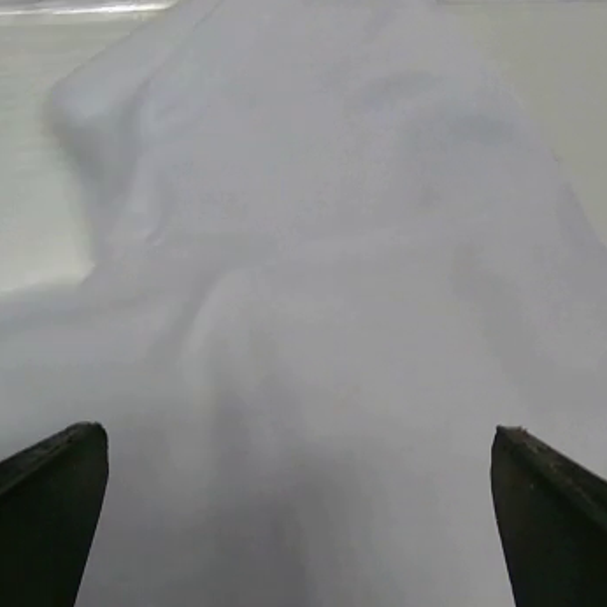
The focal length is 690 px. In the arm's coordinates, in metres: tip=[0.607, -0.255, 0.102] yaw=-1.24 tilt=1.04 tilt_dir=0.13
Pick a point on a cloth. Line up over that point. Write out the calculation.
Cloth: pixel (355, 274)
Going straight down, the gripper lands at: (229, 444)
Offset right in the image ≈ 0.042 m
Offset up in the image ≈ 0.058 m
Image right, in the arm's axes = (cos(yaw), sin(yaw)) = (cos(-1.24), sin(-1.24)) = (0.325, -0.946)
Image up, in the arm's axes = (-sin(yaw), cos(yaw)) = (0.946, 0.325)
Move = offset right * image right + offset up * image up = 0.042 * (0.325, -0.946) + 0.058 * (0.946, 0.325) = (0.069, -0.021) m
New position = tip + move = (0.607, -0.255) + (0.069, -0.021) = (0.676, -0.276) m
Length of the move = sqrt(0.069^2 + (-0.021)^2) = 0.072 m
Lined up before the move (within 0.02 m)? 0.072 >= 0.02, so no
